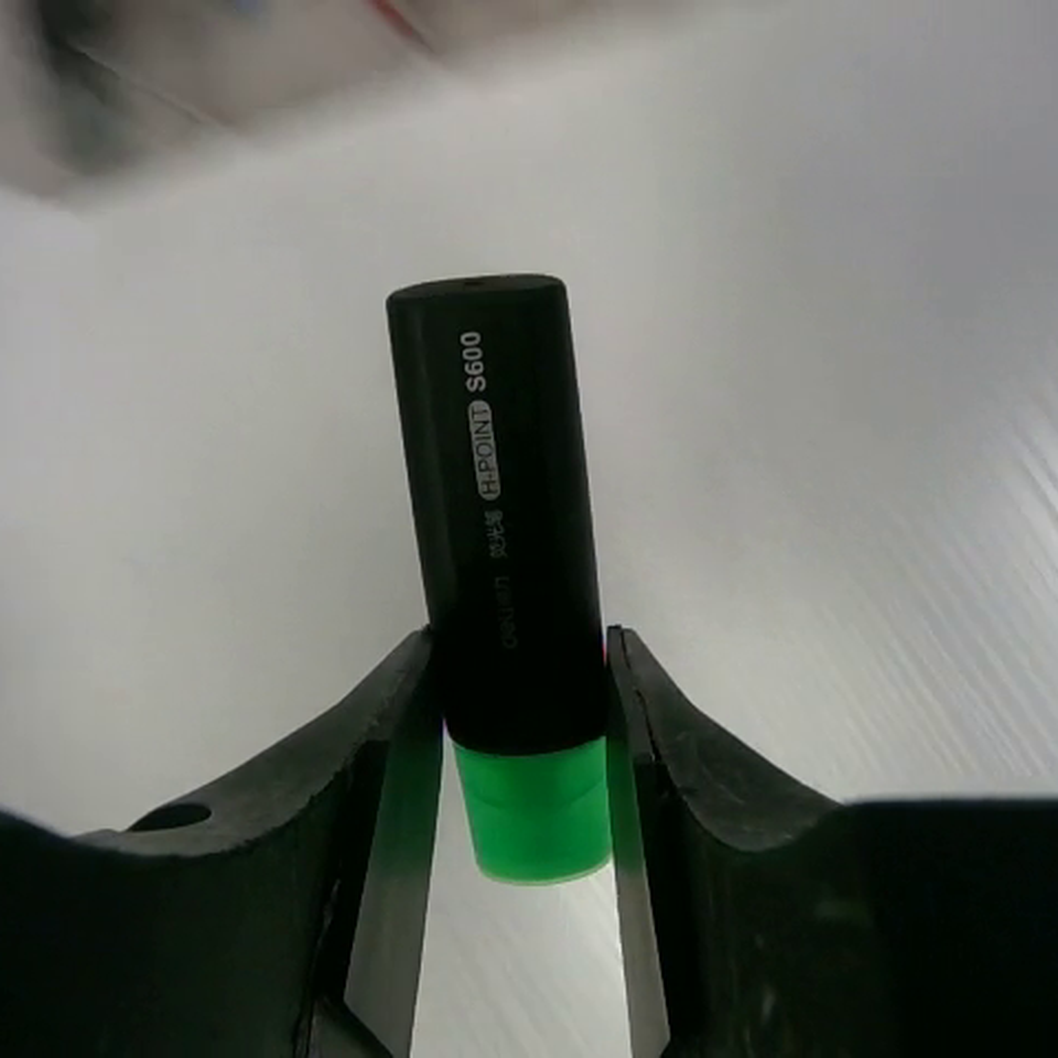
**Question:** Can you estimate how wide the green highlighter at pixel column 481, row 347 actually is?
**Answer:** 2.6 cm

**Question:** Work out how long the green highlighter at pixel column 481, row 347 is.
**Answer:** I'd guess 9.2 cm.

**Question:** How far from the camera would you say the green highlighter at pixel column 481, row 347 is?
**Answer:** The green highlighter at pixel column 481, row 347 sits about 11.6 cm away.

